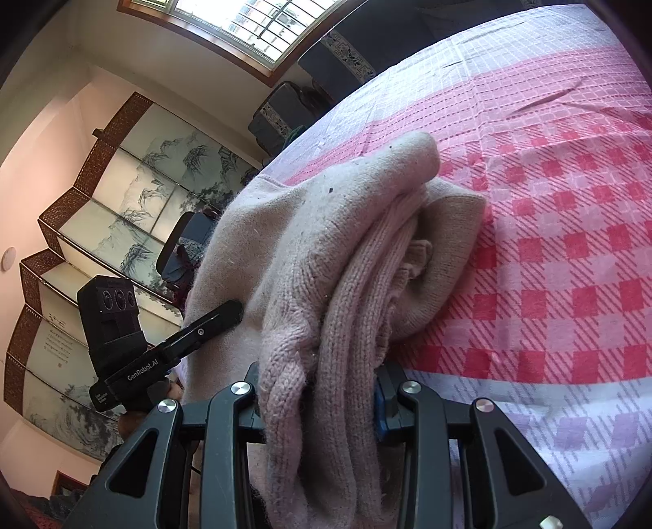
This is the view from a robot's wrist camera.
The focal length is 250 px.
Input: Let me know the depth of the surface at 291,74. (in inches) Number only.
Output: 46.9
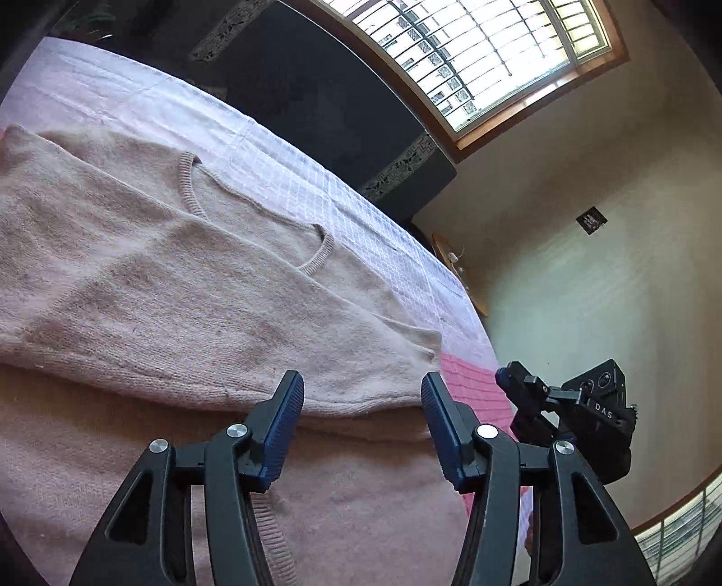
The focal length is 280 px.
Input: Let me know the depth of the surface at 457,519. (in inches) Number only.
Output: 9.0
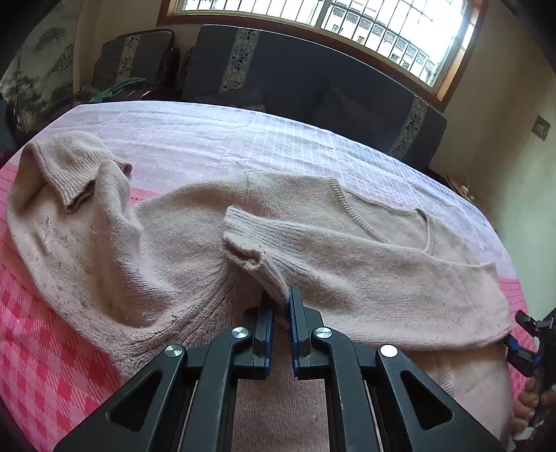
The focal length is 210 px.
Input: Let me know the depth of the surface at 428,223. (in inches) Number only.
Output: 10.2
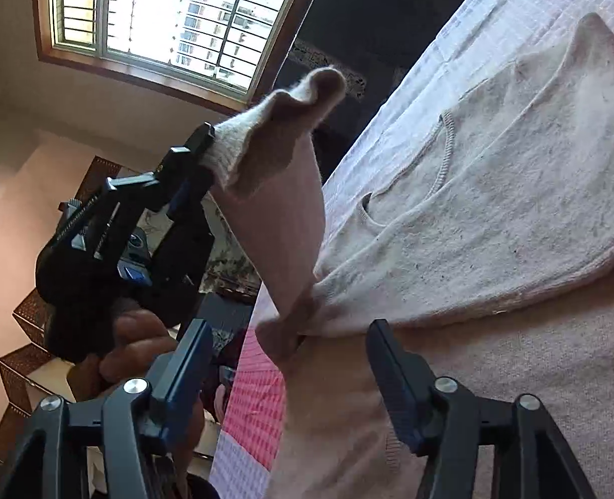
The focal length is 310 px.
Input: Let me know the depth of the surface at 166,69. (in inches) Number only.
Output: 64.0
